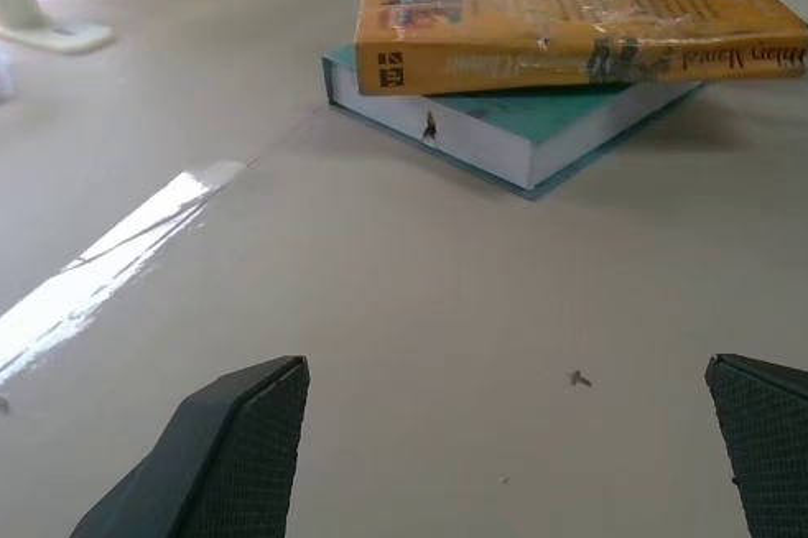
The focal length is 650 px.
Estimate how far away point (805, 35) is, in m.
0.33
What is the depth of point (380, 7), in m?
0.35
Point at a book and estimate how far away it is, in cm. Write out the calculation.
Pixel: (512, 18)
Edge pixels: (358, 26), (784, 6)
Span in pixels = √((784 - 358)² + (26 - 6)²) = 426 px
Actual span ≈ 22.9 cm
Depth = focal length · actual span / span in pixels = 650 · 22.9 / 426 = 34.9 cm
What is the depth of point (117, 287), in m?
0.26
